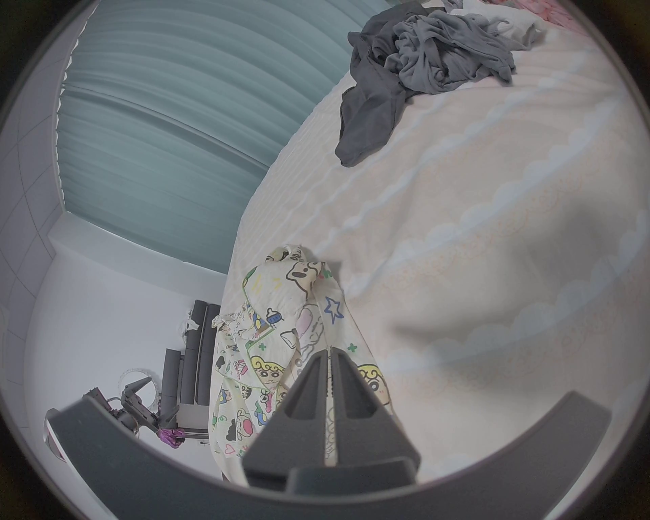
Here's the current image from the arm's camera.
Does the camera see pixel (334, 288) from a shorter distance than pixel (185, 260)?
yes
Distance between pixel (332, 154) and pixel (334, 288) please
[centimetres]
28.1
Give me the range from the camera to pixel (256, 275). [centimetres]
17.4
